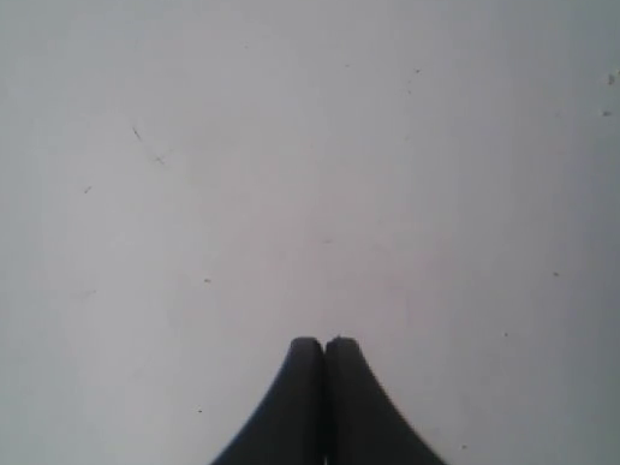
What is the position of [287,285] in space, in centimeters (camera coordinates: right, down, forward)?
(-1.1, 2.5, 28.2)

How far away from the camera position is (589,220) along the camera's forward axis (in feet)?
0.93

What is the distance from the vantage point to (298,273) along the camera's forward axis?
282mm

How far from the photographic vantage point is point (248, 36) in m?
0.28

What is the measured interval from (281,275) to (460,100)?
12.1cm

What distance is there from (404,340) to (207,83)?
0.15m

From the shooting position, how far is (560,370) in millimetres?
281

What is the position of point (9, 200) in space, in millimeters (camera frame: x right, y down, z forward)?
(-142, -15, 282)

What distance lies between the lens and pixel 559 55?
0.935 ft

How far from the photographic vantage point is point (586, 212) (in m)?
0.28

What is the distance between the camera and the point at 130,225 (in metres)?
0.28

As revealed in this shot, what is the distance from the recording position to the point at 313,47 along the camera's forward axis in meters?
0.28

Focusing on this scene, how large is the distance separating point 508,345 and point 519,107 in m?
0.11

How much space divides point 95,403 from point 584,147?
0.857ft

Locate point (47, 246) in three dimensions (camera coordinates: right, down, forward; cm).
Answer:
(-12.4, 0.7, 28.2)

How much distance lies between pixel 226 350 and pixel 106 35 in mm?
161

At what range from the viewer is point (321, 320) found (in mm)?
281

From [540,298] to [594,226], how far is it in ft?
0.14
